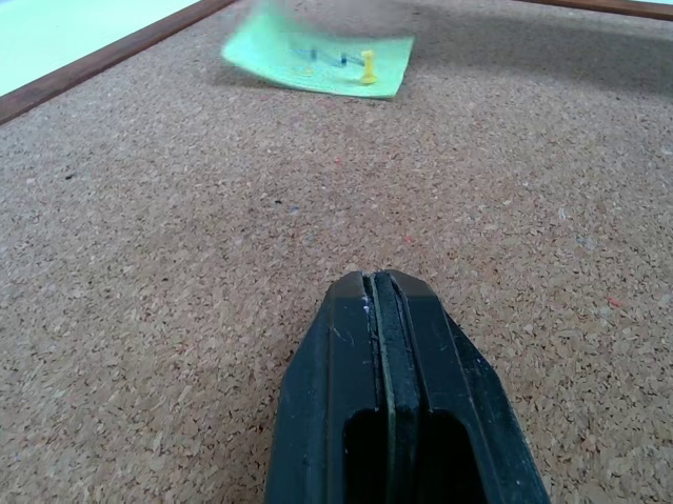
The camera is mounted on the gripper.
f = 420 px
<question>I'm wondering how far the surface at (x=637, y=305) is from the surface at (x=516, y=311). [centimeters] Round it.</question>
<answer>approximately 3 cm</answer>
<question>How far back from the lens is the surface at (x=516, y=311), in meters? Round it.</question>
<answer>approximately 0.11 m</answer>
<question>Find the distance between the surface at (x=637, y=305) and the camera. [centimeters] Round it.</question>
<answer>approximately 11 cm</answer>
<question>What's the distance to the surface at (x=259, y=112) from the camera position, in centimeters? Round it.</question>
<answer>approximately 17 cm</answer>
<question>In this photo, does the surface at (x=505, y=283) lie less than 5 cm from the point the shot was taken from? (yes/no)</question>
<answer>no</answer>
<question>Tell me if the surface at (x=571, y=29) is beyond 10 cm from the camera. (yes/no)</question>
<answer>yes</answer>
